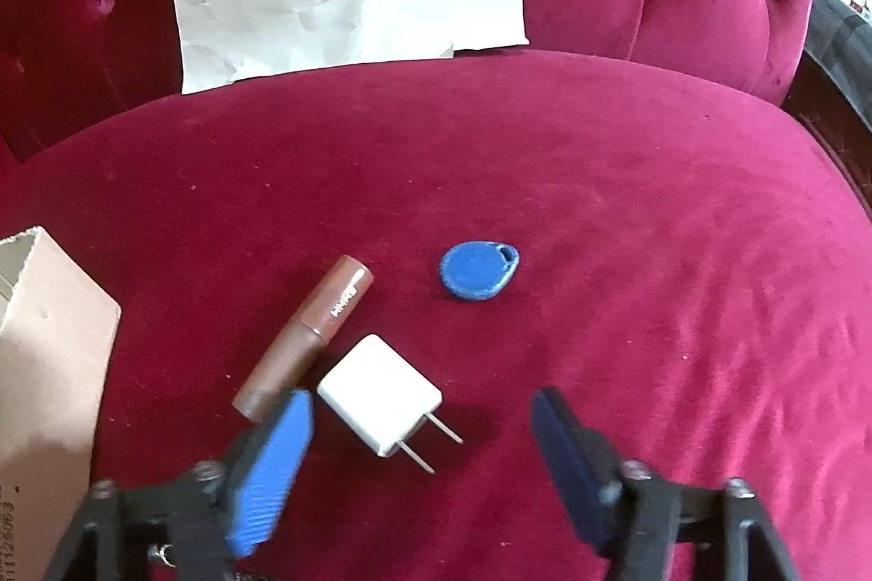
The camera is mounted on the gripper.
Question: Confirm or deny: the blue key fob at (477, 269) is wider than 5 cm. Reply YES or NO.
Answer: NO.

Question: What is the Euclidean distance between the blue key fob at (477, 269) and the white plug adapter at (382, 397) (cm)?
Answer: Approximately 6.9 cm.

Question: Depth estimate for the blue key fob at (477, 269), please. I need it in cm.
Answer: Approximately 15.8 cm.

